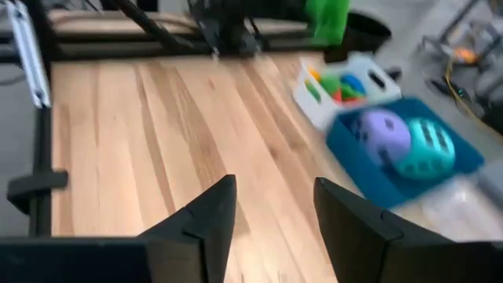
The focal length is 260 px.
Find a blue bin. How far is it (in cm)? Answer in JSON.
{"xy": [388, 189], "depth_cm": 38.9}
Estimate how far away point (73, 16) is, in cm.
55.0
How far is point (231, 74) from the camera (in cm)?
56.9
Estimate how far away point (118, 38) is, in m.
0.529
